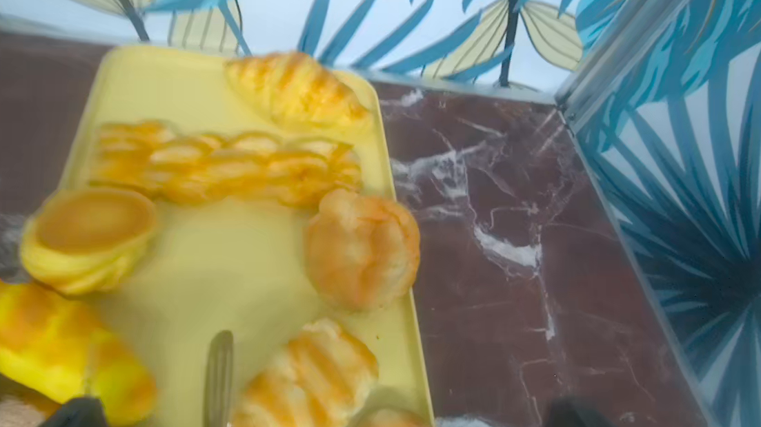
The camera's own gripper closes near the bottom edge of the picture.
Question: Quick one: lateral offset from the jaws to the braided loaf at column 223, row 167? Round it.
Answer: Left 3in.

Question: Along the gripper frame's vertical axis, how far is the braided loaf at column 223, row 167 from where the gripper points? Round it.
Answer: Down 3in.

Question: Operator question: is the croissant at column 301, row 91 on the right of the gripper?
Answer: No.

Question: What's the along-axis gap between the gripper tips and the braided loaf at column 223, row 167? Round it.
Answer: 11in.

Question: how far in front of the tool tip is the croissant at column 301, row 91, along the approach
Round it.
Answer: 13in.

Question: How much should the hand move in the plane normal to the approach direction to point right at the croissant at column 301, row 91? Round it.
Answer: Left 1in / down 2in.

